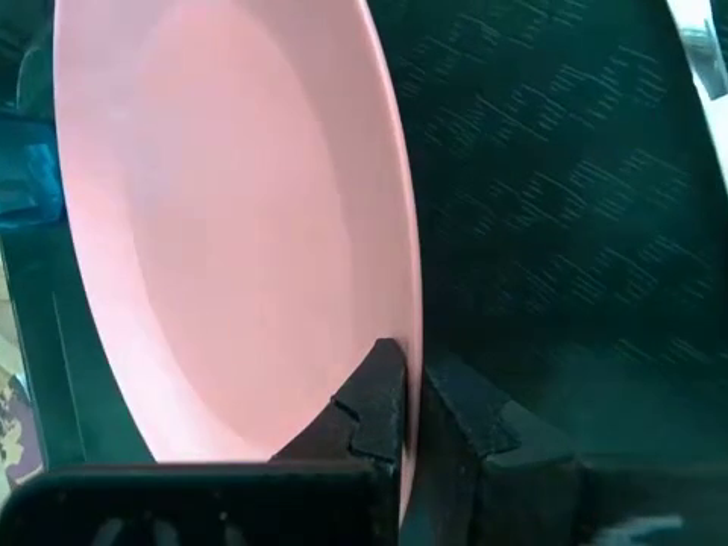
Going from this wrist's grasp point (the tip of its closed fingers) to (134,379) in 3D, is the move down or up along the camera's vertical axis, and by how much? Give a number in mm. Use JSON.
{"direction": "down", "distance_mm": 28}

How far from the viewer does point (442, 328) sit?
14.4 centimetres

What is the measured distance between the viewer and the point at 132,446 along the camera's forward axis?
29.1cm

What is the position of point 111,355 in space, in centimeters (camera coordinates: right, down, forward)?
(-11.3, 3.7, 21.7)

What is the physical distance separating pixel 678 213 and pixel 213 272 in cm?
15.0

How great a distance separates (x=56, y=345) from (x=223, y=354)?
0.22 metres

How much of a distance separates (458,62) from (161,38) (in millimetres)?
111

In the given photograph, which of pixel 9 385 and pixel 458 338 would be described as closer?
pixel 458 338

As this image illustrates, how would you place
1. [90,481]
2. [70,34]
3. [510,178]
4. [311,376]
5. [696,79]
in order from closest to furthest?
[90,481]
[696,79]
[510,178]
[311,376]
[70,34]

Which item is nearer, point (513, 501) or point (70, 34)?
point (513, 501)

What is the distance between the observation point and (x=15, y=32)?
0.988 feet

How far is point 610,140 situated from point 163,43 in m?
0.15

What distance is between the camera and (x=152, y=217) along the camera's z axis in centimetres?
20.8

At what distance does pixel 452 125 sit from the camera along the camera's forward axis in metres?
0.14

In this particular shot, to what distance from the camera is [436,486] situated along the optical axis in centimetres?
7.9

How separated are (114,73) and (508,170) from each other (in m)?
0.16

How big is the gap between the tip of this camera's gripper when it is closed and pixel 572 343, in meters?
0.04

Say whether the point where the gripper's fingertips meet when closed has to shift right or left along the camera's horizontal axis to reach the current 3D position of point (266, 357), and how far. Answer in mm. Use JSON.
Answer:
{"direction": "left", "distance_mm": 44}

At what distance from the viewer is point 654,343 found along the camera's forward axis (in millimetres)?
110

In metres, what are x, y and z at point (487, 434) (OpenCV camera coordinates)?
(0.016, 0.021, 0.064)

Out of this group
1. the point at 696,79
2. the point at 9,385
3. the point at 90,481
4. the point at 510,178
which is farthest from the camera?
the point at 9,385

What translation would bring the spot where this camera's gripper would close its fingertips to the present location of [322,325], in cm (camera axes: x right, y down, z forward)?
(-2.2, -0.3, 3.7)

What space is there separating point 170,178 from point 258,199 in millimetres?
56

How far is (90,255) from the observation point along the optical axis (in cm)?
22.3

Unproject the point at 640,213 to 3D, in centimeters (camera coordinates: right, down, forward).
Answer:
(6.2, -1.3, 10.9)

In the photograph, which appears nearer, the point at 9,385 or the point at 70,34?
the point at 70,34

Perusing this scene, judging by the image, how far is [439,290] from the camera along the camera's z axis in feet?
0.47
